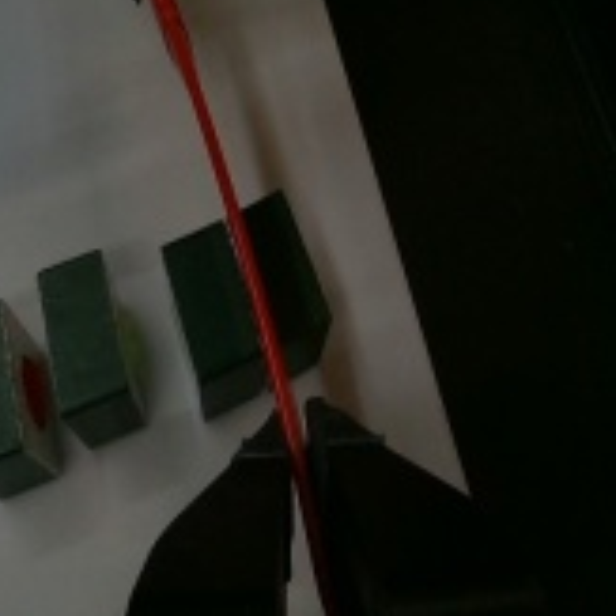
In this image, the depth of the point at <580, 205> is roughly 23.4 centimetres.
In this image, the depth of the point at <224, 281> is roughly 17.3 centimetres.
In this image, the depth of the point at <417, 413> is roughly 20.3 centimetres.
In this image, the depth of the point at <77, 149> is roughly 22.6 centimetres.
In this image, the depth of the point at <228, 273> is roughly 17.4 centimetres.
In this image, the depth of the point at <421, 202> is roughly 22.9 centimetres.
